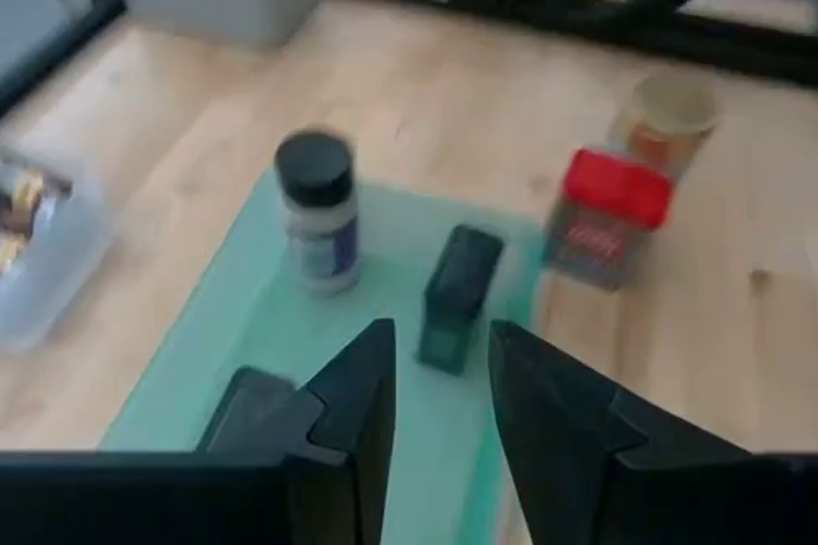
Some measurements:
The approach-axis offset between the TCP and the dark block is 16.2 centimeters.
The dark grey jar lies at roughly 29.6 centimeters from the camera.
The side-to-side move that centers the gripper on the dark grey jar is 5.1 centimeters left.
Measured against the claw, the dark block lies right.
